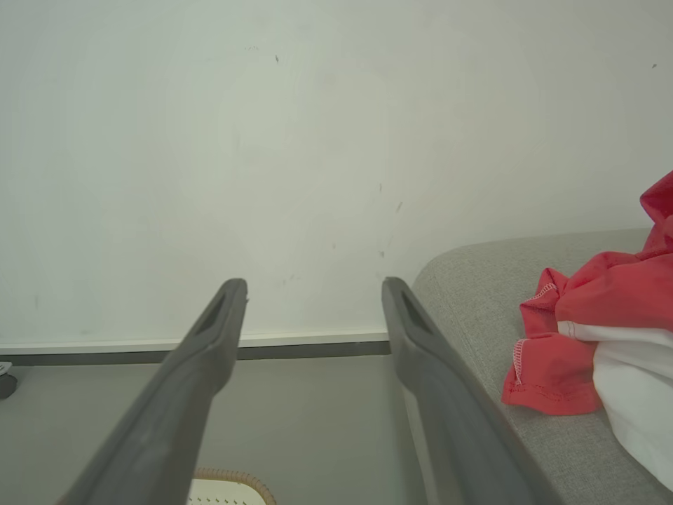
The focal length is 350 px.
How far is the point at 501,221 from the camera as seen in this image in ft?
2.028

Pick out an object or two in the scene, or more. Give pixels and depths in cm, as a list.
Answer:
- clothing [655,337]: 21.2 cm

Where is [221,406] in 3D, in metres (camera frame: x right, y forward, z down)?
(-0.246, 0.702, 0.327)

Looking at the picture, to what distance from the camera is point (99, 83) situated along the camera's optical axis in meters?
0.542

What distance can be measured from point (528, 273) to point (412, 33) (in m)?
0.361

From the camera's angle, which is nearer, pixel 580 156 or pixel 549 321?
pixel 549 321

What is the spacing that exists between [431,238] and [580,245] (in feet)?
0.811

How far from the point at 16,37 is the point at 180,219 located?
35.6cm

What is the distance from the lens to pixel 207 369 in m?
0.078

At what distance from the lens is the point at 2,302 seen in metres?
0.773

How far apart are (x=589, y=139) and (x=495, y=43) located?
0.210 m

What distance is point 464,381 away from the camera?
0.069 meters

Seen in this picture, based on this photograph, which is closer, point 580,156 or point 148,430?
point 148,430

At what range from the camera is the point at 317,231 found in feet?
2.110

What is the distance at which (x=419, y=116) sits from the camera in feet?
1.798

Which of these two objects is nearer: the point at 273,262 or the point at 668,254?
the point at 668,254

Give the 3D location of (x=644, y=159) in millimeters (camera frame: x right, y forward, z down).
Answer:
(484, 557, -146)

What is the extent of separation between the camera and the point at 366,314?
72.6cm
